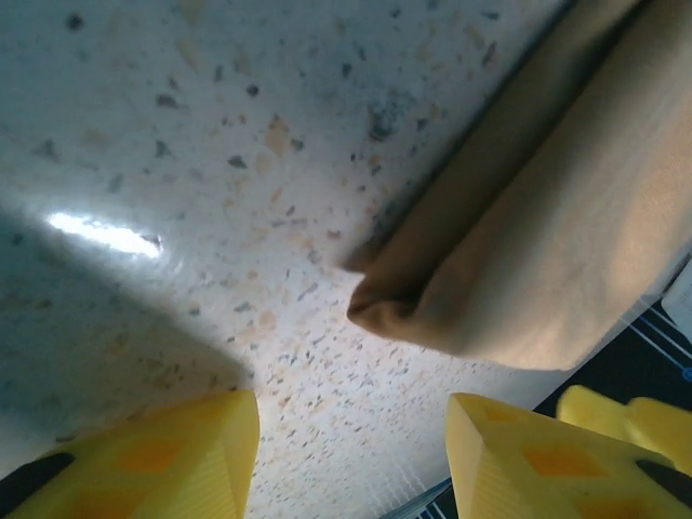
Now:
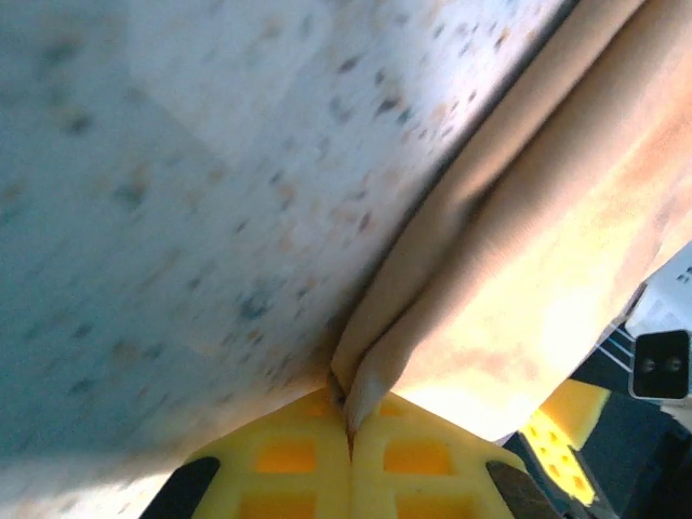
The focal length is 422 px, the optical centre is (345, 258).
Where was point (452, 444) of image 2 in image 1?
on the gripper
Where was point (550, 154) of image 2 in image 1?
[676, 0]
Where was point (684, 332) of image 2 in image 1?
out of view
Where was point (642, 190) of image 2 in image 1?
out of view
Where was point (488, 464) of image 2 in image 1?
on the gripper
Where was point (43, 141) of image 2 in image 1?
out of view
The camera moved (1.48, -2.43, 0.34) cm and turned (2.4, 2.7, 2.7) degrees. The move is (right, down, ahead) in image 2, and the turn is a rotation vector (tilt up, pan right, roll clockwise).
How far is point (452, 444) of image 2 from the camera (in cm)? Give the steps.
In image 1: it moves with the camera, so can't triangulate
Depth: about 6.8 cm
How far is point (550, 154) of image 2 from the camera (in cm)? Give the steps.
In image 1: (676, 0)
Lens distortion: small
With the camera's turn undone = (676, 0) rotated by (-2.4, -2.7, -2.7) degrees = (626, 18)
Shift in y = 18 - 154 = -136 px
Pixels from centre = 18 - 258 = -240 px
Depth = (focal length * move down - pixels from centre * move ahead) / shift = (422 * (-2.43) - (-240) * 0.34) / (-136) = (-1025.46 - (-81.6)) / (-136) = -943.86 / (-136) = 6.9 cm
